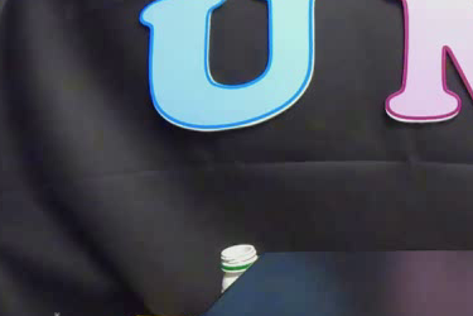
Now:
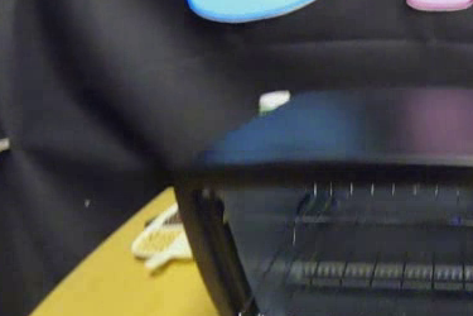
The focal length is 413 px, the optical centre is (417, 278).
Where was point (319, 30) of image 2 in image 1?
[293, 146]
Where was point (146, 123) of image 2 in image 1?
[114, 238]
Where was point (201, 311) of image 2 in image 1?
out of view
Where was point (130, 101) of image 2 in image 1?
[97, 212]
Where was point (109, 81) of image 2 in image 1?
[75, 186]
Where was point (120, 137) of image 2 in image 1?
[88, 249]
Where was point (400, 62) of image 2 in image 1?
[379, 184]
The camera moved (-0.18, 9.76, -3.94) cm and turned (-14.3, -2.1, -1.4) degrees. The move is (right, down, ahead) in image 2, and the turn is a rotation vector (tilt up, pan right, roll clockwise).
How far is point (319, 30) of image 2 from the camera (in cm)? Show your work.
In image 1: (293, 146)
Lens distortion: too large to triangulate
Estimated depth: about 57.0 cm
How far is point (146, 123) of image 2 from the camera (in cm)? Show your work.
In image 1: (114, 238)
Lens distortion: too large to triangulate
Estimated depth: about 61.7 cm
